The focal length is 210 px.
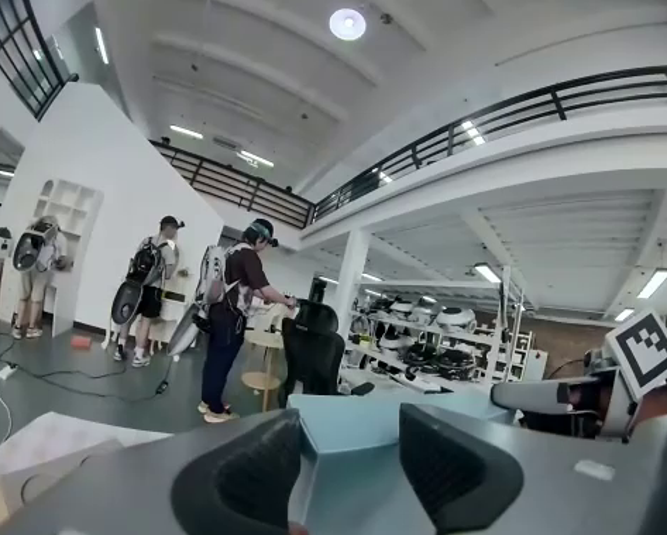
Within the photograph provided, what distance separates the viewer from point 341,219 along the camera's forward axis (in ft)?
11.90

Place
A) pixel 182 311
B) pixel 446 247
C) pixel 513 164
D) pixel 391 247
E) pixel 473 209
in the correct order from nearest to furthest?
pixel 513 164, pixel 473 209, pixel 182 311, pixel 446 247, pixel 391 247

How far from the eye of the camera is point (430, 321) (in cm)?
177.8

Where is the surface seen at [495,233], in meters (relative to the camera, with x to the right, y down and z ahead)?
(2.157, -0.531, 2.434)

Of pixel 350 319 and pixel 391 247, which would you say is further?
pixel 391 247

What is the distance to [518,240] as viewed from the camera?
241.3cm

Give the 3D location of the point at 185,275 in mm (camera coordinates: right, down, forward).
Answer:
(-2052, 59, 2681)

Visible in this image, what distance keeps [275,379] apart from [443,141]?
338.1cm

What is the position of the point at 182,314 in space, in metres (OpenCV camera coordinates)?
(-1.934, 0.528, 2.394)

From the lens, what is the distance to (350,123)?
5169mm

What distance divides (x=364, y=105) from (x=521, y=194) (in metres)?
4.81

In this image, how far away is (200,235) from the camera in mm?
2872

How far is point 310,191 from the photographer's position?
7.67m

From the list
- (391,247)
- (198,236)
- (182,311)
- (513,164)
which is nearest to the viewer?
(513,164)

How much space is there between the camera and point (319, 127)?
5.79 m

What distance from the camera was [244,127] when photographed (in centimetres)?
606.6

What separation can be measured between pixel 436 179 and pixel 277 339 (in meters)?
2.26

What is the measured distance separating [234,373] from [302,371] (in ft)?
6.06

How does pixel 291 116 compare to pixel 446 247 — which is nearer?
pixel 446 247

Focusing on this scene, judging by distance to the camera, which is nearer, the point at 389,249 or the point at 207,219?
the point at 207,219

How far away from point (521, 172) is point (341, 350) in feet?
6.20

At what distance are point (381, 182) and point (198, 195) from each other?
2.91 m

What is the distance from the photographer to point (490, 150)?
4.838 ft
